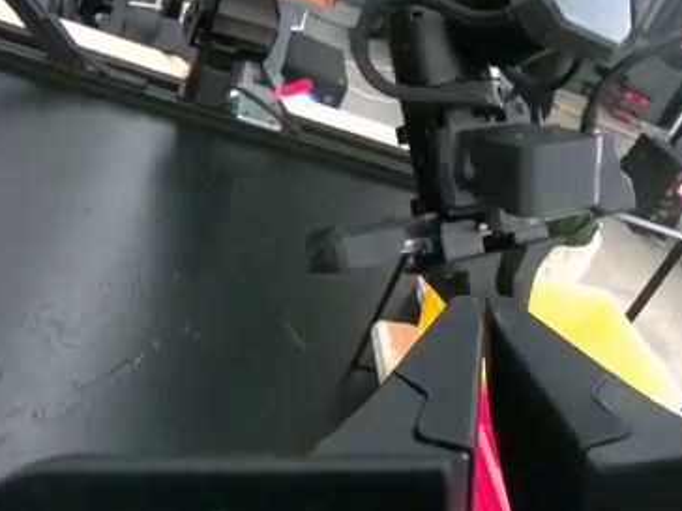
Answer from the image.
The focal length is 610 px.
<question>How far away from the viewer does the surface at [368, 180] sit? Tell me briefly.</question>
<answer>In this image, the depth of the surface at [368, 180] is roughly 28.5 inches.</answer>
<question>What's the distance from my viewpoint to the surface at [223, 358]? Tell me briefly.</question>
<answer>Measured from the camera, the surface at [223, 358] is 16.9 inches away.</answer>
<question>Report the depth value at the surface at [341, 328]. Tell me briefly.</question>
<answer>In this image, the depth of the surface at [341, 328] is roughly 19.3 inches.</answer>
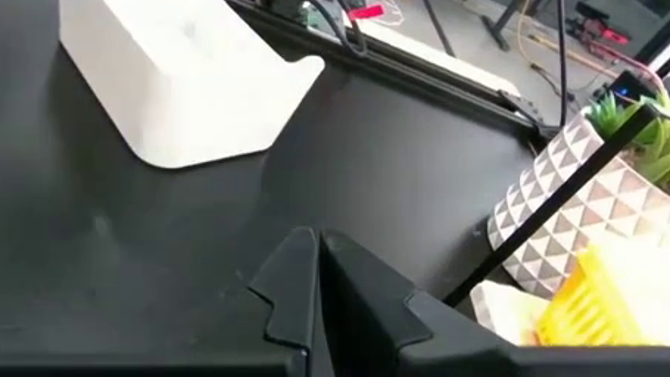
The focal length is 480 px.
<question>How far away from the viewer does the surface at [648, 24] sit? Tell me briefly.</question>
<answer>In this image, the depth of the surface at [648, 24] is roughly 161.5 inches.</answer>
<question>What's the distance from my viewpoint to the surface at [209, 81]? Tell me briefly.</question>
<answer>Measured from the camera, the surface at [209, 81] is 11.1 inches away.</answer>
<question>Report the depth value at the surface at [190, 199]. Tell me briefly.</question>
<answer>In this image, the depth of the surface at [190, 199] is roughly 12.1 inches.</answer>
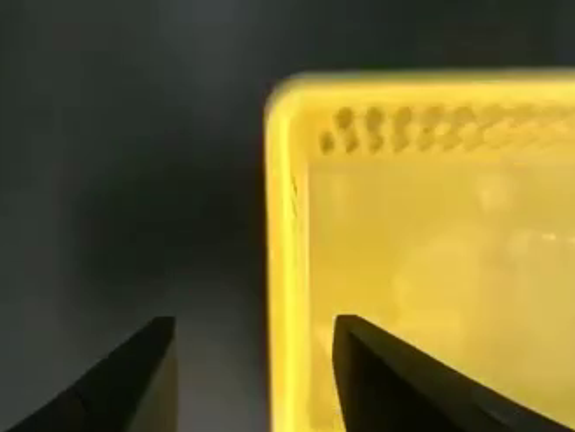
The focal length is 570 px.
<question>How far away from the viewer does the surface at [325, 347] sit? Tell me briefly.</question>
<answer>In this image, the depth of the surface at [325, 347] is roughly 7.1 inches.</answer>
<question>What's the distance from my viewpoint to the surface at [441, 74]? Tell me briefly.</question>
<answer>Measured from the camera, the surface at [441, 74] is 7.2 inches away.</answer>
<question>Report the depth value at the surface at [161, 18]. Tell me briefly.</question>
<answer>In this image, the depth of the surface at [161, 18] is roughly 6.8 inches.</answer>
